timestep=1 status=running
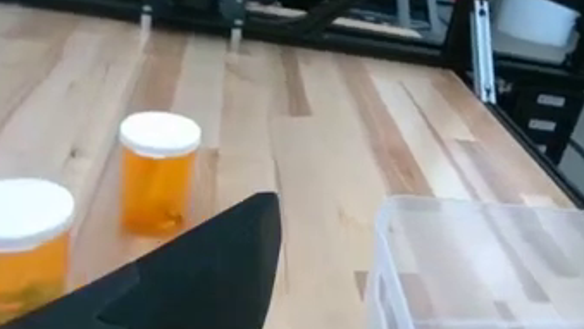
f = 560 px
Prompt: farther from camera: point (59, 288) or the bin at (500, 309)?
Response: bin at (500, 309)

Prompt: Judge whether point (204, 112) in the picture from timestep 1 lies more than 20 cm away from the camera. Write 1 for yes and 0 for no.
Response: 1

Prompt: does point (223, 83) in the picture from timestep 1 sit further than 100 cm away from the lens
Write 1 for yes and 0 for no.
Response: 0

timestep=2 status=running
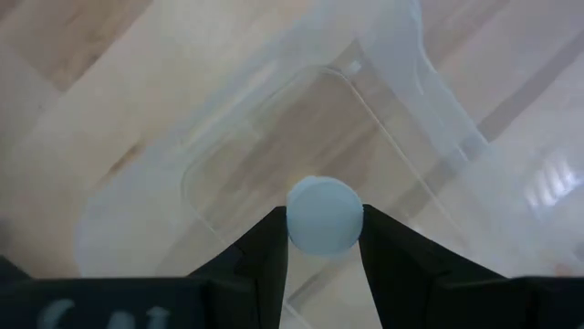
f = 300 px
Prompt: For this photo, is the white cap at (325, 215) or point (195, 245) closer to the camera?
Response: white cap at (325, 215)

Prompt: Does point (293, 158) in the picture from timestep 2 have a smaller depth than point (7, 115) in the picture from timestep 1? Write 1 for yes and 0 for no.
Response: 1

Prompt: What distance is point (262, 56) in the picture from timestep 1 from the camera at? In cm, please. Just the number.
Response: 68.9

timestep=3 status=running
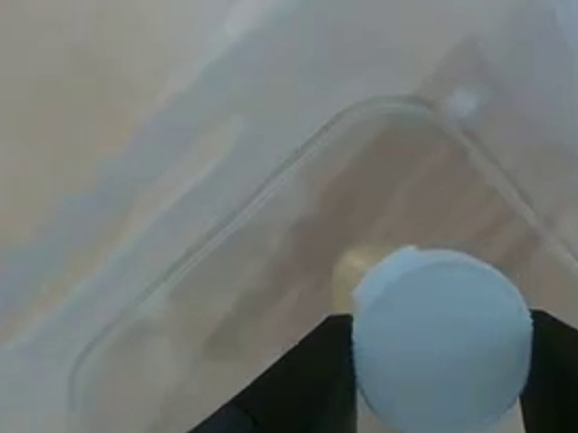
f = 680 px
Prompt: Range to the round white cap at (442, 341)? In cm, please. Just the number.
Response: 9.2

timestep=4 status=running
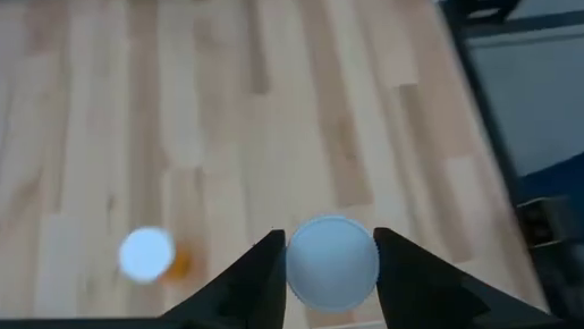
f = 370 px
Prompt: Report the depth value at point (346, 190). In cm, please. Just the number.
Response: 39.5

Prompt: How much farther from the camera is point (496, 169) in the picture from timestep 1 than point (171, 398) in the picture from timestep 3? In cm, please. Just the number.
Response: 35.1

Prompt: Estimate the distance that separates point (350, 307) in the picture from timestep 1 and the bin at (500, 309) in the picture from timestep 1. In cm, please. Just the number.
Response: 10.0

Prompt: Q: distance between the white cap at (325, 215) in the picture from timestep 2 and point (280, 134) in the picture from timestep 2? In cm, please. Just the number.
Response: 8.4

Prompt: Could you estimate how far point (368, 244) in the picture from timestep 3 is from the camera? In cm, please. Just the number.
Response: 16.4

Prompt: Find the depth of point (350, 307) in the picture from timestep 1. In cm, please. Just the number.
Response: 33.1

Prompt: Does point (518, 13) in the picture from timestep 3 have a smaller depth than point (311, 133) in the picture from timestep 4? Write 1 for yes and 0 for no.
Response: 1

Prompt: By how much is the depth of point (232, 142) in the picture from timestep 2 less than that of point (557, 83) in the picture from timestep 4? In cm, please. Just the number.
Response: 126.6

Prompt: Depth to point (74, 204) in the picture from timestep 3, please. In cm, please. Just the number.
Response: 17.0

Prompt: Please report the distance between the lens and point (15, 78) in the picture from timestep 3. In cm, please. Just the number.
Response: 16.9

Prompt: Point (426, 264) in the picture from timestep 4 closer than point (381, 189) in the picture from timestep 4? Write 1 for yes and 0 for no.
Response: 1

